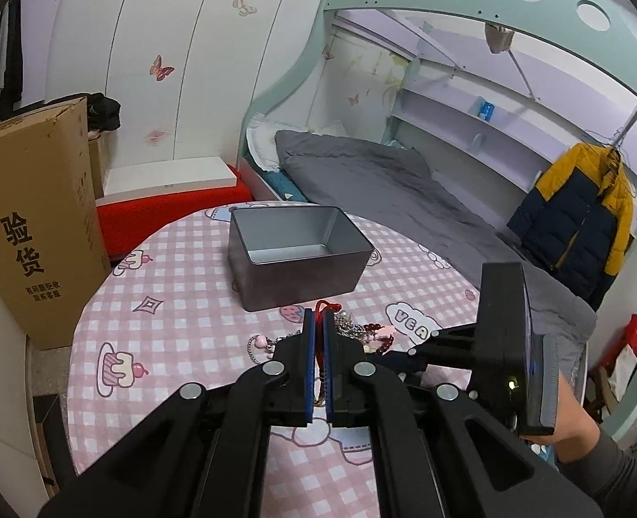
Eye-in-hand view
> What is the distance between the camera and point column 279, row 309?
0.9 ft
> How far away does point column 477, row 133 sit from the point where this was shot?
4.3 ft
> Which one is closer up, point column 445, row 72 or point column 345, row 248?
Point column 345, row 248
> What's the length of the vector from point column 477, row 133 to point column 428, row 100?
1.5 ft
> Relative to the camera, is point column 266, row 132 farther off than point column 428, row 100?
No
> Is point column 300, row 429 nearer than 0.4 ft to the camera or not?
No
